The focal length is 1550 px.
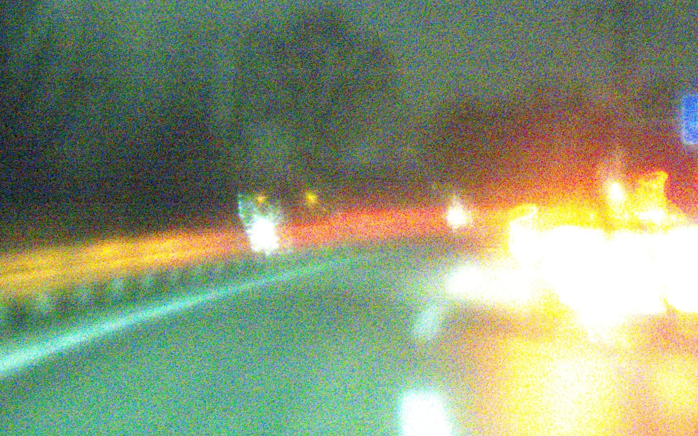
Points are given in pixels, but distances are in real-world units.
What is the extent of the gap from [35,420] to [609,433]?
3.96 meters

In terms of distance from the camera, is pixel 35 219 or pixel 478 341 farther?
pixel 35 219

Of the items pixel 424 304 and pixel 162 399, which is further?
pixel 424 304

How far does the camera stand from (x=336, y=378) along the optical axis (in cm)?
1370

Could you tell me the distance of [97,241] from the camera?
3504 cm

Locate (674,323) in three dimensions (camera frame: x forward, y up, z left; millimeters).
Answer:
(16497, -1111, -3451)

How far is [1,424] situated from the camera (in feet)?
35.1

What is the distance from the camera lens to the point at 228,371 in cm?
1410

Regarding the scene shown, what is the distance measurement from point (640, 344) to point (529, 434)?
5.99 metres

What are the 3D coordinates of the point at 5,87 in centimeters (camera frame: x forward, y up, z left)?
(3622, 303, 804)

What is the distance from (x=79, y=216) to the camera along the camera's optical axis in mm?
35668

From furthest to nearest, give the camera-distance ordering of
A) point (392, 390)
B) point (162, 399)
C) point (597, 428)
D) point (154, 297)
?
point (154, 297), point (392, 390), point (162, 399), point (597, 428)

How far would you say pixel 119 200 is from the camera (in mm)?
35220

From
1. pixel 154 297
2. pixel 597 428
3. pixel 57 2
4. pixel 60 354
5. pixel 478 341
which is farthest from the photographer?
pixel 57 2

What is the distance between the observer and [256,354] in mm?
15367

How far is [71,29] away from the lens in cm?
4092

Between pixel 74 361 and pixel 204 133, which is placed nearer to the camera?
pixel 74 361

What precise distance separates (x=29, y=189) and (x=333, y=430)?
71.2 ft

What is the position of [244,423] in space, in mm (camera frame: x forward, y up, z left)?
(10946, -1442, 740)

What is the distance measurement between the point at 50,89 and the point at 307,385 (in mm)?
28147

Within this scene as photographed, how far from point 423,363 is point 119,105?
27474 mm

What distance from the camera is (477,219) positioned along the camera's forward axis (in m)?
65.6

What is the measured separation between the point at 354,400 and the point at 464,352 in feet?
13.3
